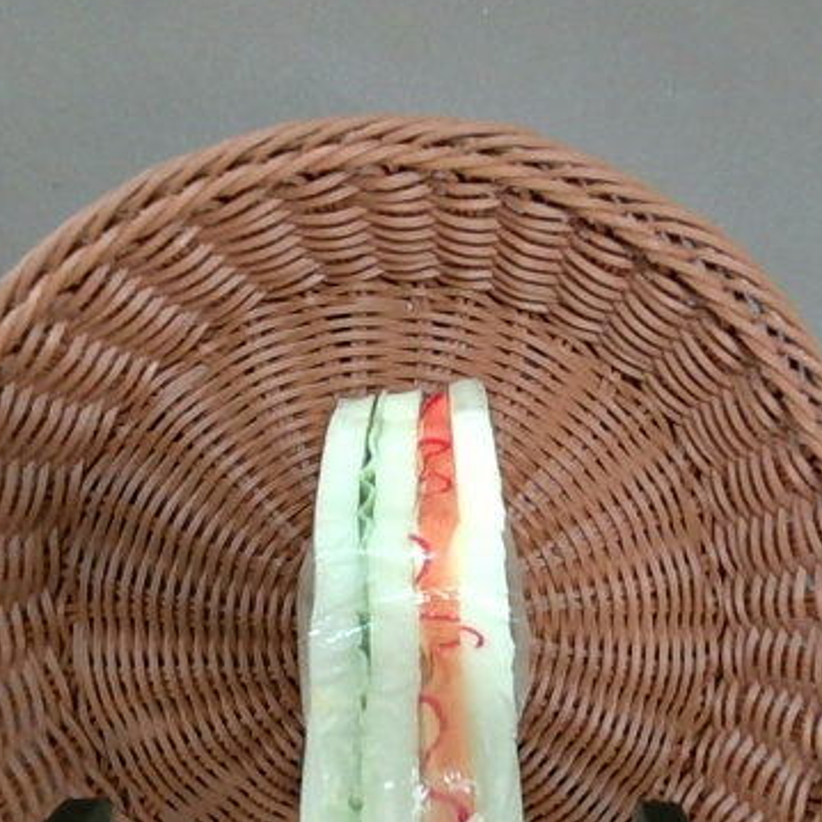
If you cut the picture in two and binned the half with the part of the basket seen at <53, 546>, which half, right or left, did you bin?
(a) left
(b) right
(a) left
If the goal is to get the basket seen at <53, 546> farther from the photo's vertical midline, should I tap its left or right side?
(a) left
(b) right
(b) right
